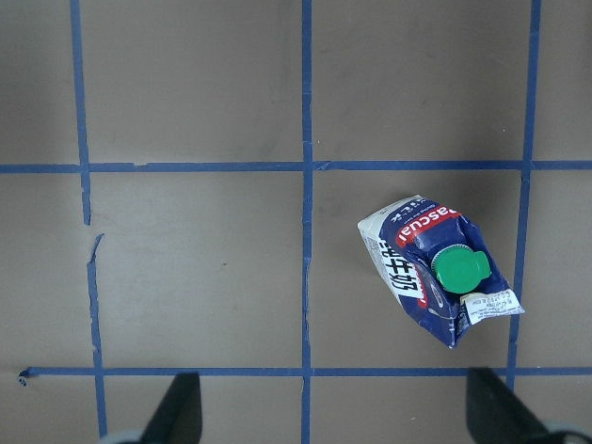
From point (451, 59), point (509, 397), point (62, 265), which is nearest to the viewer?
point (509, 397)

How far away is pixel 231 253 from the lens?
1.600ft

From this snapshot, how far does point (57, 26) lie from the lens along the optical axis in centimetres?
45.3

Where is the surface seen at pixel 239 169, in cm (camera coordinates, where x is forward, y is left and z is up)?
(47.4, 6.1, 5.7)

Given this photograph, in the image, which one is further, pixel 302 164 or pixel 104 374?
pixel 104 374

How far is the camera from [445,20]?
448 millimetres

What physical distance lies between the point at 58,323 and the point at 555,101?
60.1 cm

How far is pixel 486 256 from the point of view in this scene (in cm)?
29.8

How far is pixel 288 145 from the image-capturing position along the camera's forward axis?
469 mm

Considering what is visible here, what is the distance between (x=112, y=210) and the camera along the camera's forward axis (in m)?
0.482

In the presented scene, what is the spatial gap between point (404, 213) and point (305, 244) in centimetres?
16.1

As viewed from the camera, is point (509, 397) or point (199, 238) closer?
point (509, 397)

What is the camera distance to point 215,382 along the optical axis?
511 millimetres

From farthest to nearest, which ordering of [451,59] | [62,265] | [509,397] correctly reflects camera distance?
[62,265], [451,59], [509,397]

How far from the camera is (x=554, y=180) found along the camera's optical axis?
47.0 centimetres

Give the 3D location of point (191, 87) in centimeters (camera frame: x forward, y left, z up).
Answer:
(46.1, 11.0, 14.2)

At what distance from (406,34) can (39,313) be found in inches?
20.06

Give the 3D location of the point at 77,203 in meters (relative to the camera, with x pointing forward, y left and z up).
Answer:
(0.482, 0.240, 0.020)

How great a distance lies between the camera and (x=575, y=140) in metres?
0.464

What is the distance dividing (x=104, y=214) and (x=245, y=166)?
0.165 metres

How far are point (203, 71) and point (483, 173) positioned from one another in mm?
317

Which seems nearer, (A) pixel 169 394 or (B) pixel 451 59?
(A) pixel 169 394

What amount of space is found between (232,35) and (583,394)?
56.7 centimetres
